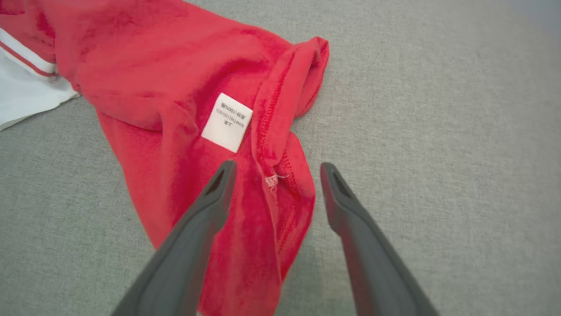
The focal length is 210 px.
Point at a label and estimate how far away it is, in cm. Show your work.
Location: (226, 122)
Opposite edges: (218, 145), (237, 101)
Size in pixels = √((237 − 218)² + (145 − 101)²) = 48 px
Real size ≈ 3.1 cm
Distance from the camera = focal length × real size ÷ size in pixels = 210 × 3.1 ÷ 48 = 13.6 cm
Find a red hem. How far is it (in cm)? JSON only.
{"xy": [280, 149], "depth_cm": 13.5}
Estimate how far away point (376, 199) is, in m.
0.156
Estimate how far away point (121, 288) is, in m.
0.136
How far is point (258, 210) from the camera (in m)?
0.132
